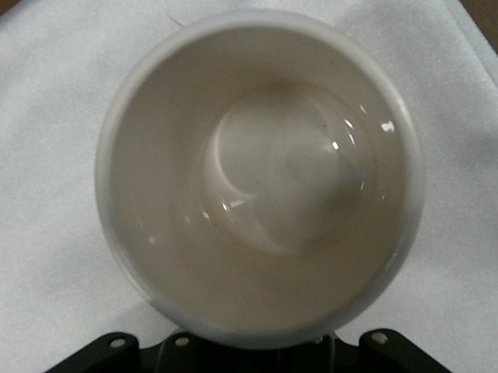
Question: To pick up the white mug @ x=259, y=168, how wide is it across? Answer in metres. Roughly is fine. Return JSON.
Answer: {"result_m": 0.09}

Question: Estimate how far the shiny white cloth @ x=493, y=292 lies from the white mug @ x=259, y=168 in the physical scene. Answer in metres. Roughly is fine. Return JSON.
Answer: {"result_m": 0.12}

